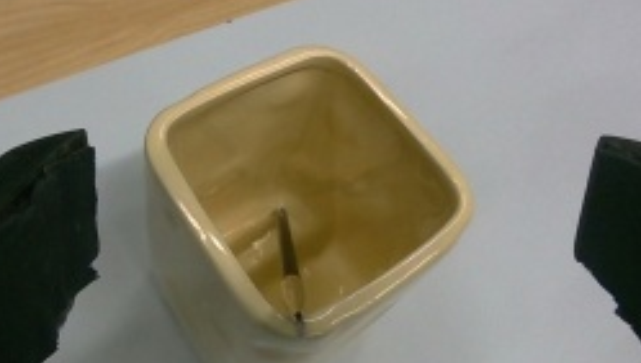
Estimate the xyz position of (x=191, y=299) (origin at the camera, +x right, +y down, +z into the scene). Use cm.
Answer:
(-4.4, 4.0, 19.1)

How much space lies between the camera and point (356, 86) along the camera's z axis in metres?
0.193

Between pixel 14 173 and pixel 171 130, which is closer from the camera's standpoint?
pixel 14 173

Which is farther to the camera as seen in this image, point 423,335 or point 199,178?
point 423,335

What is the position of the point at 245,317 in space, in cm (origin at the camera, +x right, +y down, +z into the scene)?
(-2.0, 3.5, 14.6)

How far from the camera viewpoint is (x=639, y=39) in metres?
0.416

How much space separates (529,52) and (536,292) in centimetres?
17.1

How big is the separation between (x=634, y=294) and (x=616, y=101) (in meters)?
0.335

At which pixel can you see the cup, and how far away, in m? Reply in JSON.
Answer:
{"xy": [307, 220], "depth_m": 0.270}

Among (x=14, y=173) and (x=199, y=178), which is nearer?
(x=14, y=173)

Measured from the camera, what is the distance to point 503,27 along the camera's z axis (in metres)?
0.390

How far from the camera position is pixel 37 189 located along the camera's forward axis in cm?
7.2

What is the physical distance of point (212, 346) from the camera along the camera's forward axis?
200 mm

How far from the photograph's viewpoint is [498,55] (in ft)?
1.226

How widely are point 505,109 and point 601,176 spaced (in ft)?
0.896

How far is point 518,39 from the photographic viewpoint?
386 millimetres

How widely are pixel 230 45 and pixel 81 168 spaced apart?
25.4cm

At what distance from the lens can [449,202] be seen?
0.178 m
